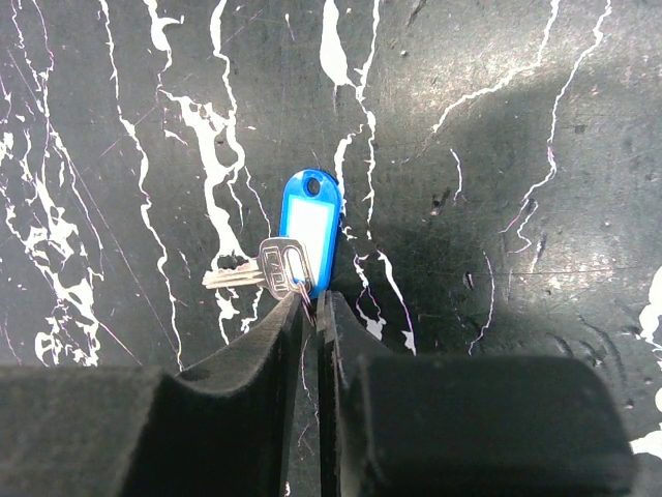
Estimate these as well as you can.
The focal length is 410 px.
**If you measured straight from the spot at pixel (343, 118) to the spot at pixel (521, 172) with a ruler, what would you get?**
58 millimeters.

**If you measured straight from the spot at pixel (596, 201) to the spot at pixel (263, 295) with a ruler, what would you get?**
119 millimeters.

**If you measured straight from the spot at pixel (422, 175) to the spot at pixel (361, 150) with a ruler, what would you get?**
22 millimeters.

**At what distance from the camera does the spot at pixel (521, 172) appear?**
119 millimeters.

